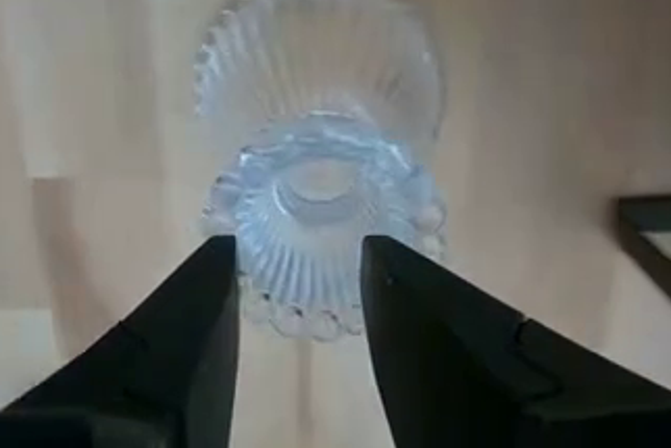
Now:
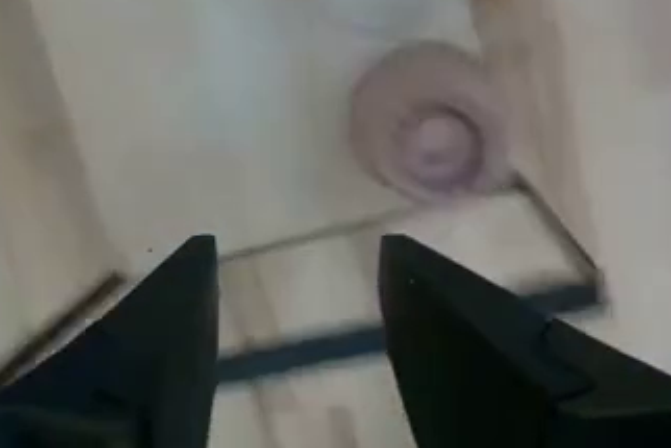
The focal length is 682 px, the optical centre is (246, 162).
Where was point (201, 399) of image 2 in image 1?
on the gripper
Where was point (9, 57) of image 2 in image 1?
out of view
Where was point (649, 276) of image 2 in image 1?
out of view
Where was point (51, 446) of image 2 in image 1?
on the gripper
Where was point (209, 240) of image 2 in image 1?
on the gripper
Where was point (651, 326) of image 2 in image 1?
out of view
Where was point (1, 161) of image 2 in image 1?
out of view
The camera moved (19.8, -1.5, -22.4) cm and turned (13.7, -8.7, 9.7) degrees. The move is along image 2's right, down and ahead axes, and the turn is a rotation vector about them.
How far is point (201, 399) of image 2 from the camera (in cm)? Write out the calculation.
In image 1: it moves with the camera, so can't triangulate
Depth ≈ 8.6 cm
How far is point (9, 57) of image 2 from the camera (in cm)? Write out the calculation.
In image 1: out of view, so can't triangulate
Depth ≈ 39.0 cm
